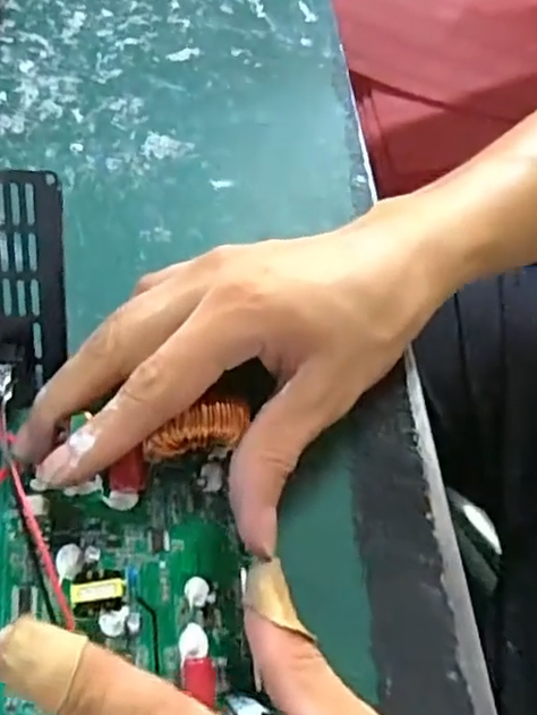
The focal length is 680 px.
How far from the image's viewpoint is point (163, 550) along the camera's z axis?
0.262 metres

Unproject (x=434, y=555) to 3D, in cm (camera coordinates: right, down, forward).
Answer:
(6.1, 7.1, 28.4)

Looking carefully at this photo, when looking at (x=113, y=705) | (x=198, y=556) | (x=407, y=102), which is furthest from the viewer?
(x=407, y=102)

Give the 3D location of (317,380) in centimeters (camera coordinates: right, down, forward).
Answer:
(1.6, 0.6, 24.4)

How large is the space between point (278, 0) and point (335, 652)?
1.054 ft

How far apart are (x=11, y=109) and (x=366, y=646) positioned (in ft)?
0.914

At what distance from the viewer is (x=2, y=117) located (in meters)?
0.315

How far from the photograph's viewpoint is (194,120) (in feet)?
1.081

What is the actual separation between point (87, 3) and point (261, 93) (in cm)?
11.2

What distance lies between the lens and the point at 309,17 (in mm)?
364

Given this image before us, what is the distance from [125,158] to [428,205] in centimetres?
14.4

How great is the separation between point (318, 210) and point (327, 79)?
83mm

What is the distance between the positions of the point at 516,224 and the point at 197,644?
0.639 ft

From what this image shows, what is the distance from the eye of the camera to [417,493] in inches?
11.43

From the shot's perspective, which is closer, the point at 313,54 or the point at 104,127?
the point at 104,127

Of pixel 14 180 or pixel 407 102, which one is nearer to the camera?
pixel 14 180

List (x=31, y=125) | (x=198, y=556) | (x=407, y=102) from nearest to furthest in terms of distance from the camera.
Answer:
(x=198, y=556) → (x=31, y=125) → (x=407, y=102)

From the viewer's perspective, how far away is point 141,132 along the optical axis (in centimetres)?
32.2

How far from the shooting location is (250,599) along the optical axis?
235mm

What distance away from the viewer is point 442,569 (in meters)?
0.284

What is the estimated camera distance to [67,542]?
255mm

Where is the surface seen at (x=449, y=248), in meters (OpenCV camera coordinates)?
(0.067, -0.043, 0.260)

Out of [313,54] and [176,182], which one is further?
[313,54]
